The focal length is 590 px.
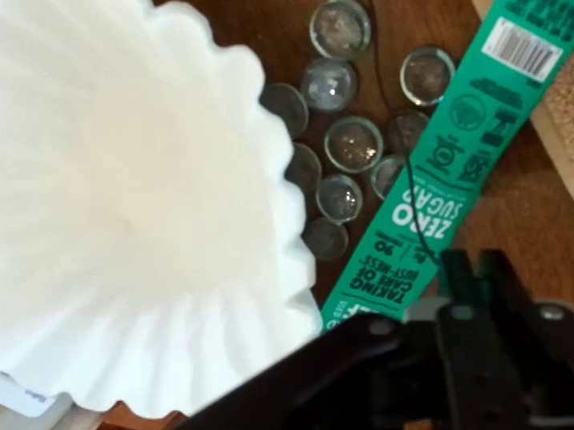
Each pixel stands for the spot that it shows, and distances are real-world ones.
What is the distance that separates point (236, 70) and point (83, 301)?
114mm

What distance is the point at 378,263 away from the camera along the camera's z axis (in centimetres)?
20.5

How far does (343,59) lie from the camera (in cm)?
20.3

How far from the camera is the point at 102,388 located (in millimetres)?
209

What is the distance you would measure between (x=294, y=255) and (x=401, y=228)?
0.041 meters

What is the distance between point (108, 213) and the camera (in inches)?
9.61

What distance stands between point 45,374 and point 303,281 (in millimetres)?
99

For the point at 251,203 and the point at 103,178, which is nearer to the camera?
the point at 251,203

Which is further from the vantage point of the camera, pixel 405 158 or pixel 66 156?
pixel 66 156

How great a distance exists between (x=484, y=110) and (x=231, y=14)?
0.097 meters

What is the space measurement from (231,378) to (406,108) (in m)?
0.114

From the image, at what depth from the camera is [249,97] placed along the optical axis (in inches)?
6.85

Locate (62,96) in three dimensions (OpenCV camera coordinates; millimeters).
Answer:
(-78, -42, 221)

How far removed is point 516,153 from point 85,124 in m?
0.159

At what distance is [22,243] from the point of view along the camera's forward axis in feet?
0.751

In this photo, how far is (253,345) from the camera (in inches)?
8.07

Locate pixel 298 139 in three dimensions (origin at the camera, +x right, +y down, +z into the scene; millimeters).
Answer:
(5, -29, 222)

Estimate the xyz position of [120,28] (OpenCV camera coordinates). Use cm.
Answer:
(-5.1, -5.8, 19.3)

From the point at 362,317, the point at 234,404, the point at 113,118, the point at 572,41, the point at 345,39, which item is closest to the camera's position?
the point at 234,404

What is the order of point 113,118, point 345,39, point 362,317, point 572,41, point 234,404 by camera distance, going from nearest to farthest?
point 234,404
point 362,317
point 572,41
point 345,39
point 113,118

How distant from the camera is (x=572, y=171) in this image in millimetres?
187

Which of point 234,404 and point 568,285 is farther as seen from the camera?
point 568,285

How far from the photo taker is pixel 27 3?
0.622 feet
